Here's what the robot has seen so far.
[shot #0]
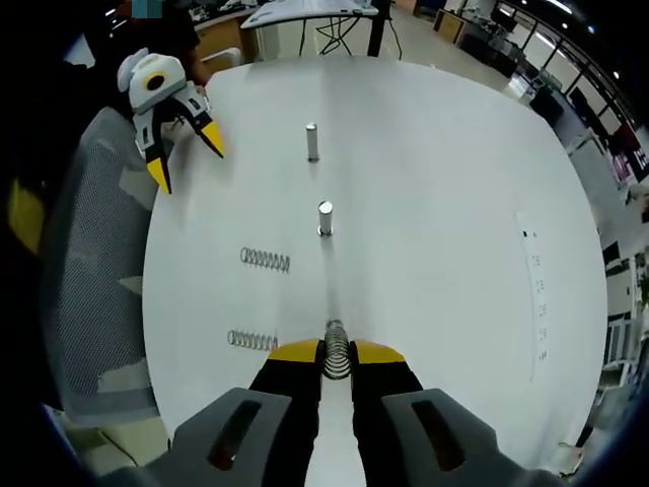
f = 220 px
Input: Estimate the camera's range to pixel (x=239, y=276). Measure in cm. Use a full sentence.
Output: Pixel (x=239, y=276) appears at a camera distance of 21.7 cm.
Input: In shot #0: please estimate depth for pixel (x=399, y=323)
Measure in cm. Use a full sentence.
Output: The scene depth at pixel (x=399, y=323) is 21.0 cm.
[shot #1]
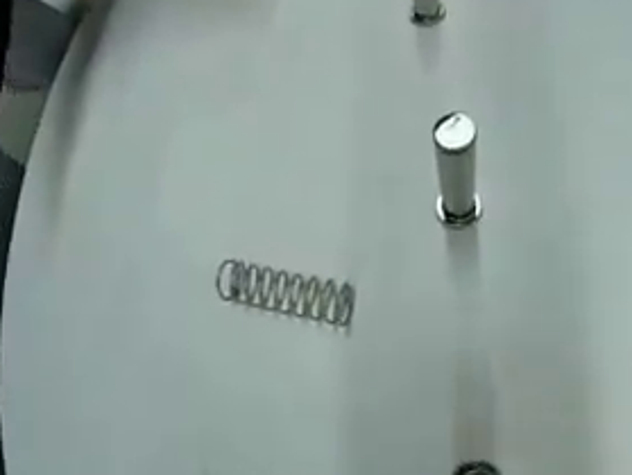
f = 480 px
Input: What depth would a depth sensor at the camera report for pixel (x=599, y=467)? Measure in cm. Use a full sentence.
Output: Seen from the camera, pixel (x=599, y=467) lies at a depth of 12.8 cm.
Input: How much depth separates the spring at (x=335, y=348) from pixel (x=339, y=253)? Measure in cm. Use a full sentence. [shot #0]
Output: The extra depth of pixel (x=339, y=253) over the spring at (x=335, y=348) is 11.1 cm.
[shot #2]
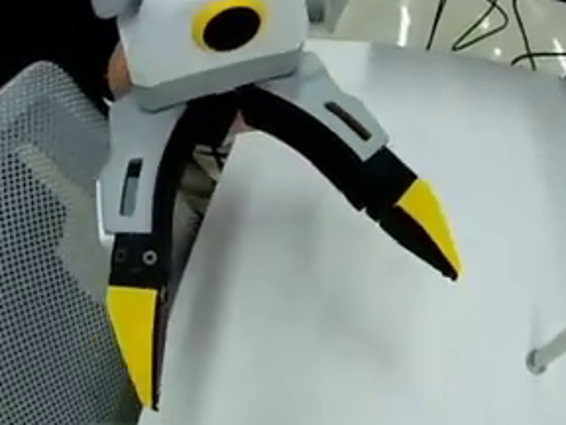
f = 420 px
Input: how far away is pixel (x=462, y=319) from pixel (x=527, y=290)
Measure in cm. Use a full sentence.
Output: A straight line from pixel (x=527, y=290) to pixel (x=462, y=319) would be 5.9 cm long.
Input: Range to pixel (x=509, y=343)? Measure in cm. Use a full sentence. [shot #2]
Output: The picture puts pixel (x=509, y=343) at a depth of 23.5 cm.
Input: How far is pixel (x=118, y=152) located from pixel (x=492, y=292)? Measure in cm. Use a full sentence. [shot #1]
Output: A straight line from pixel (x=118, y=152) to pixel (x=492, y=292) would be 19.5 cm long.
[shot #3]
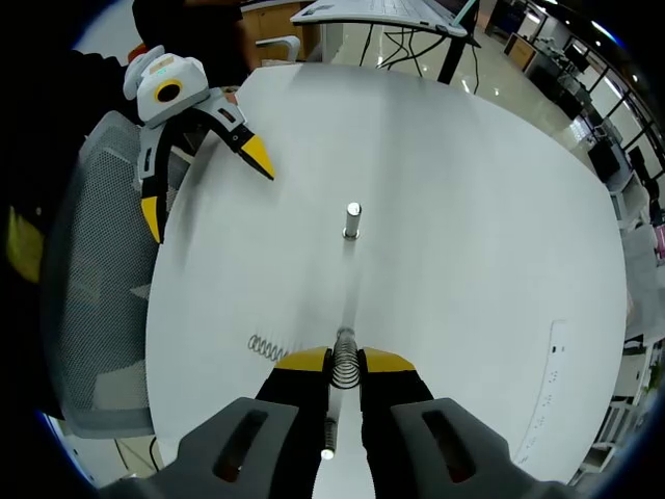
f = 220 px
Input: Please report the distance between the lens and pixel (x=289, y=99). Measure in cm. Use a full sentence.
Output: Pixel (x=289, y=99) lies at roughly 28.6 cm from the camera.
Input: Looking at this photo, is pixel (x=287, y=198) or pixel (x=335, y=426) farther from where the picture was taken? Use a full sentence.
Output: Depth comparison of pixel (x=287, y=198) and pixel (x=335, y=426): the farther is pixel (x=287, y=198).
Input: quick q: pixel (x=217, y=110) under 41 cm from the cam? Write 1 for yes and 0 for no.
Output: 1
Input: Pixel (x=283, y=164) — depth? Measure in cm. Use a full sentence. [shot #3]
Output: The z-distance from the camera to pixel (x=283, y=164) is 25.0 cm.
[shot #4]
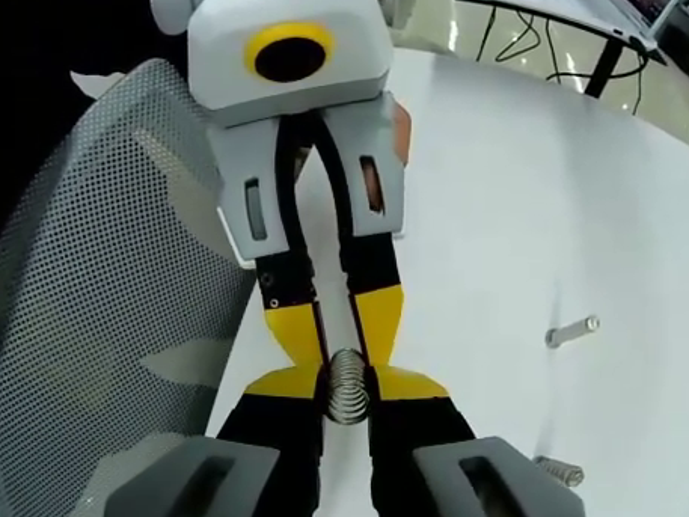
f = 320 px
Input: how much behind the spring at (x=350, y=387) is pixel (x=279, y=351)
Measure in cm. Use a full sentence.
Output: Relative to the camera, pixel (x=279, y=351) is deeper than the spring at (x=350, y=387) by 12.1 cm.
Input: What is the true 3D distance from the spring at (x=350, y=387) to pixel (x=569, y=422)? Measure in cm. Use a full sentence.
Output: From the spring at (x=350, y=387) to pixel (x=569, y=422) it is 21.4 cm.
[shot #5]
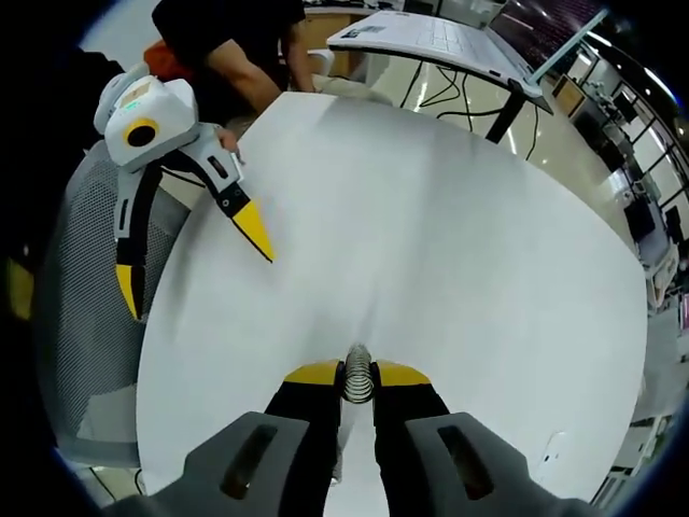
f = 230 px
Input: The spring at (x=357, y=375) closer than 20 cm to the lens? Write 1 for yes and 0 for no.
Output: 1
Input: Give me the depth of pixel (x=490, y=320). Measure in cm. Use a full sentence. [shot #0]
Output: Pixel (x=490, y=320) sits 21.1 cm from the camera.
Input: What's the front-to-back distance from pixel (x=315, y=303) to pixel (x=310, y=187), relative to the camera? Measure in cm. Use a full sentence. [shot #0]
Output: The front-to-back separation from pixel (x=315, y=303) back to pixel (x=310, y=187) is 3.7 cm.
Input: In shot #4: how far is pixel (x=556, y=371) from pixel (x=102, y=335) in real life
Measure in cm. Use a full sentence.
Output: The Euclidean distance from pixel (x=102, y=335) to pixel (x=556, y=371) measures 33.9 cm.
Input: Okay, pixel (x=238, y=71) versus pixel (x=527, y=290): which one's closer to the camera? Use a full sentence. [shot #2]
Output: Pixel (x=238, y=71) and pixel (x=527, y=290) differ in depth, and the closer of them is pixel (x=238, y=71).
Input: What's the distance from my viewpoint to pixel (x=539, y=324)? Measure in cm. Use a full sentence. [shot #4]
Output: The depth of pixel (x=539, y=324) is 22.3 cm.
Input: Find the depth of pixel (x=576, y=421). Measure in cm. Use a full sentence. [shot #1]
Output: The distance from the camera to pixel (x=576, y=421) is 13.6 cm.
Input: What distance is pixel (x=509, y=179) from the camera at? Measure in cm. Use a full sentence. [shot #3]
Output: The distance between the camera and pixel (x=509, y=179) comes out to 25.7 cm.
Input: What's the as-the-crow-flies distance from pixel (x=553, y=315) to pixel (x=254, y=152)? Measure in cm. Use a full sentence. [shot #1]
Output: The estimated distance from pixel (x=254, y=152) to pixel (x=553, y=315) is 13.9 cm.
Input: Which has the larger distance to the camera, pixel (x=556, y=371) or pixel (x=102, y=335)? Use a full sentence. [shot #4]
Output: Between pixel (x=556, y=371) and pixel (x=102, y=335), the more distant from the lens is pixel (x=556, y=371).
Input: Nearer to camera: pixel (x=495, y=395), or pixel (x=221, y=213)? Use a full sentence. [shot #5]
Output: For pixel (x=495, y=395) versus pixel (x=221, y=213), closer to the camera is pixel (x=495, y=395).
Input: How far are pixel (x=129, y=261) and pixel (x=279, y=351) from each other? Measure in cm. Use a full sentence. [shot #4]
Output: The actual distance between pixel (x=129, y=261) and pixel (x=279, y=351) is close to 12.9 cm.
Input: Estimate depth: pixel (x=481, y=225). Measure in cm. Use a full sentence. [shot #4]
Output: Pixel (x=481, y=225) has a depth from the camera of 26.1 cm.
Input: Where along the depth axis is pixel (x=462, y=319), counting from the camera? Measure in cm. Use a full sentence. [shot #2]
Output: The distance between the lens and pixel (x=462, y=319) is 24.9 cm.
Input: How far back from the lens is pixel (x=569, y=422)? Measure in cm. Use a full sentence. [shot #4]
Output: The z-distance from the camera to pixel (x=569, y=422) is 18.7 cm.
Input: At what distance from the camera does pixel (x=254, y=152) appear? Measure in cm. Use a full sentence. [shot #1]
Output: Pixel (x=254, y=152) appears at a camera distance of 20.8 cm.
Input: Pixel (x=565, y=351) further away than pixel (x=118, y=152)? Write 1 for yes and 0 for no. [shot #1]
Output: 0
